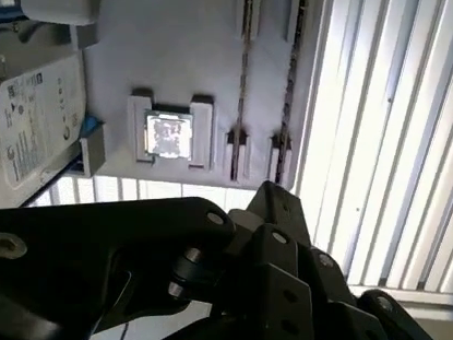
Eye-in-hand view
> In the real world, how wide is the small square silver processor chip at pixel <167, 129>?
approx. 3.6 centimeters
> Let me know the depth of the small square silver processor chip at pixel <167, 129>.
approx. 33.5 centimeters
